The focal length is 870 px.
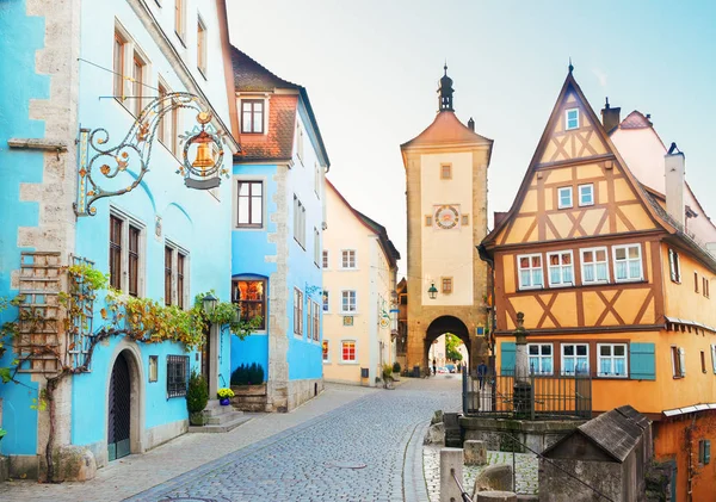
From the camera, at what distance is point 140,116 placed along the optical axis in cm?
1323

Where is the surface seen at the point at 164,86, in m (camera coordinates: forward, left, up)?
(17.70, 3.94, 3.35)

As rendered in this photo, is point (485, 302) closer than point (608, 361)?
No

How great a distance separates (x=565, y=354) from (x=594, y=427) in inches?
645

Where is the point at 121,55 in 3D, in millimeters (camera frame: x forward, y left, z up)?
(15273, 4153, 3431)

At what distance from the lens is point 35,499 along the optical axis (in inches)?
419

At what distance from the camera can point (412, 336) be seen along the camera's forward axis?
196 feet

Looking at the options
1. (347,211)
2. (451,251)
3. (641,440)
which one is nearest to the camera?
(641,440)

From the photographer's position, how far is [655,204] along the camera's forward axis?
2719 centimetres

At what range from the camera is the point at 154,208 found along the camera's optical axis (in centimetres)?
1689

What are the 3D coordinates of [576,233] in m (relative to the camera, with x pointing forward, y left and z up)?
(26.69, -6.71, 0.55)

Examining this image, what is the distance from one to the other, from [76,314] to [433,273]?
47.9 meters

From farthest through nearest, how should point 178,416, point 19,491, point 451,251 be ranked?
point 451,251 > point 178,416 > point 19,491

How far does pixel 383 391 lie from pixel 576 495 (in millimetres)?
32906

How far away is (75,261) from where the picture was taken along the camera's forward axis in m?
12.6

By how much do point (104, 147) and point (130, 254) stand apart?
253cm

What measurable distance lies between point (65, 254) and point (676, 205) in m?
22.9

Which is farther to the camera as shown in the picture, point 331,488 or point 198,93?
point 198,93

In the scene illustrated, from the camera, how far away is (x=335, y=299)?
163 feet

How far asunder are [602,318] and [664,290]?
77.3 inches

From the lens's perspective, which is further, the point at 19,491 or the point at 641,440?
the point at 641,440

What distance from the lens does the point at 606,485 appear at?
31.4ft

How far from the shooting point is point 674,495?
25.7 metres
